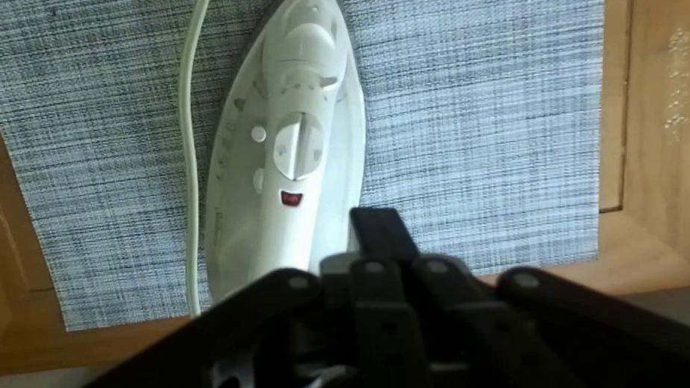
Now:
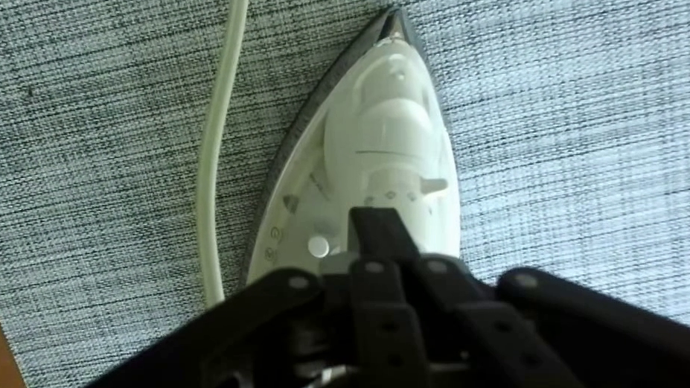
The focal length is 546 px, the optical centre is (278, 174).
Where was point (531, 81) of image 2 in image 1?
[432, 27]
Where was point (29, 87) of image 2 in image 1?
[53, 8]
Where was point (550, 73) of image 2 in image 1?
[446, 21]
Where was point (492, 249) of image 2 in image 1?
[399, 154]
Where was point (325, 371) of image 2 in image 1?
moved
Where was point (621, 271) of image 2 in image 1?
[493, 175]
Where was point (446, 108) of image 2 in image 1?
[368, 43]
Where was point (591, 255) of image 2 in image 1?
[471, 162]
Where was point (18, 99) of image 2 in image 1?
[44, 17]
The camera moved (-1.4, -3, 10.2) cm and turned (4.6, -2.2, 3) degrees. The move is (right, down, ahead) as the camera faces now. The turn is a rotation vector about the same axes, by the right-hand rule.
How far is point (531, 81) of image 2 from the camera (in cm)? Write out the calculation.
In image 1: (432, 27)
Lens distortion: small
Corrected for the turn = (432, 27) rotated by (-4.6, 2.2, -3) degrees = (445, 63)
Shift in x = 445 - 531 = -86 px
Pixels from centre = 445 - 278 = 167 px
Depth = (focal length × move right - pixels from centre × move ahead) / shift = (546 × (-1.4) - 167 × 10.2) / (-86) = (-764.4 - 1703.4) / (-86) = -2467.8 / (-86) = 28.7 cm
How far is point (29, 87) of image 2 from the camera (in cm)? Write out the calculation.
In image 1: (53, 8)
Lens distortion: small
Corrected for the turn = (53, 8) rotated by (-4.6, 2.2, -3) degrees = (74, 68)
Shift in x = 74 - 29 = 45 px
Pixels from centre = 74 - 278 = -204 px
Depth = (focal length × move right - pixels from centre × move ahead) / shift = (546 × (-1.4) - (-204) × 10.2) / 45 = (-764.4 - (-2080.8)) / 45 = 1316.4 / 45 = 29.3 cm
